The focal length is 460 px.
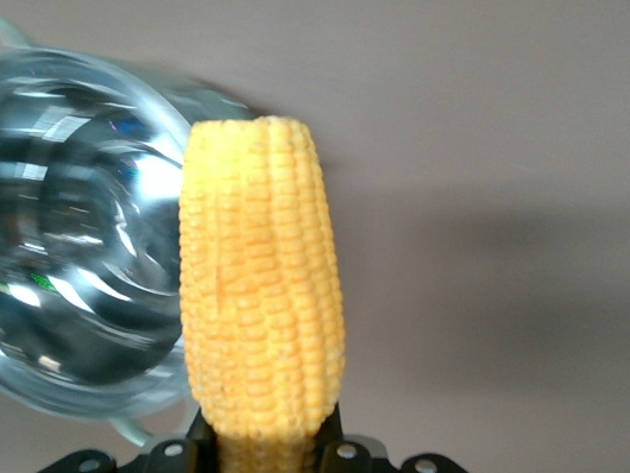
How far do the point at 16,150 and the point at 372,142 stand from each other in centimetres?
26.0

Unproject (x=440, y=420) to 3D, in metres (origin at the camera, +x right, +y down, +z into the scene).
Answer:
(0.110, 0.162, 0.401)

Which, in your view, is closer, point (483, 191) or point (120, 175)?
point (120, 175)

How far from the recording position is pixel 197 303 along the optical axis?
12.0cm

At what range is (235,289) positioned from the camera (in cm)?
11.8

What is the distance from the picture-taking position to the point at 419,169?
368 mm

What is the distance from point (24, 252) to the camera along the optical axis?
0.329m

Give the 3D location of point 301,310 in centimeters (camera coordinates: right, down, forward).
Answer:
(-0.4, 2.0, 12.0)

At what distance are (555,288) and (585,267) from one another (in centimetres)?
2.6

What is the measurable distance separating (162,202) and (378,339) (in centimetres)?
21.2

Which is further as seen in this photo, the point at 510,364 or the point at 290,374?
the point at 510,364

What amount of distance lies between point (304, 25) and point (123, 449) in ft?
1.446

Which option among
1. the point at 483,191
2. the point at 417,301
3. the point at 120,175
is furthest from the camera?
the point at 417,301

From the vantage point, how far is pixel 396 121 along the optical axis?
36.5 centimetres

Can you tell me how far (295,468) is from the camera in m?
0.123

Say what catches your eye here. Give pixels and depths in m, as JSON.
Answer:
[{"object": "corn", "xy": [259, 332], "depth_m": 0.118}]

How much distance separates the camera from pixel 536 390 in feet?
1.249

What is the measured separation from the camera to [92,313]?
329mm
